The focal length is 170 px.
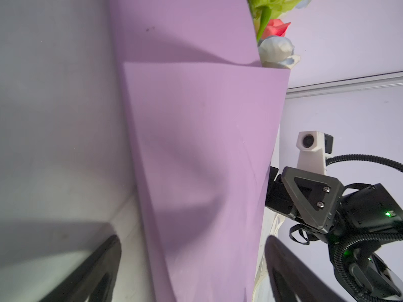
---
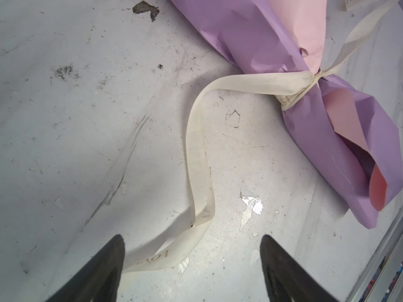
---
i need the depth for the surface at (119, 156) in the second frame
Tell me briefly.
Around 17.2 cm.
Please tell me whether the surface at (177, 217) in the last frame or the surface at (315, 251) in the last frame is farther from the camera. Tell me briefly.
The surface at (315, 251) in the last frame is further.
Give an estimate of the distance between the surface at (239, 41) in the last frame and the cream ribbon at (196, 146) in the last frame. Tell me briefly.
Roughly 12.0 cm in a straight line.
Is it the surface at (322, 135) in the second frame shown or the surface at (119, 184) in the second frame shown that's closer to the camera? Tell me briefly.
Going with the surface at (119, 184) in the second frame shown.
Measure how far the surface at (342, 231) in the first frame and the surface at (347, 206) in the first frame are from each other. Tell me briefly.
About 4.0 cm, straight-line.
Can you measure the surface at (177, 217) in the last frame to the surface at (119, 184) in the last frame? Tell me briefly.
roughly 6.8 cm
